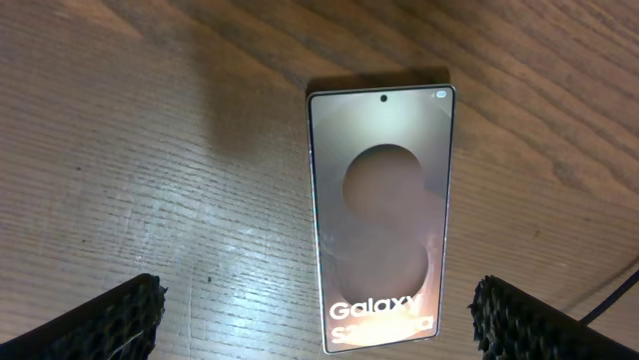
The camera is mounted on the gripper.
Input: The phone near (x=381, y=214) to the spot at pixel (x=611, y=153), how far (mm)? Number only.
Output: 159
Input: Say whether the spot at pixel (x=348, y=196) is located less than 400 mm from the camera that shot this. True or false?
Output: true
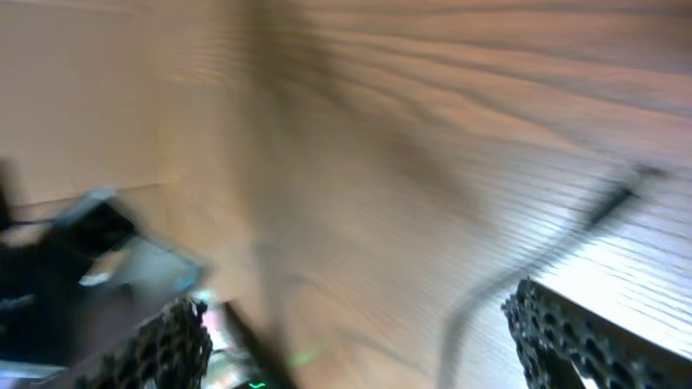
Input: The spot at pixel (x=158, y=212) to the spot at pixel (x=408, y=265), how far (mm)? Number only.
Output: 817
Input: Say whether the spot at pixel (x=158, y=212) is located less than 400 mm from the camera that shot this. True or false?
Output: false
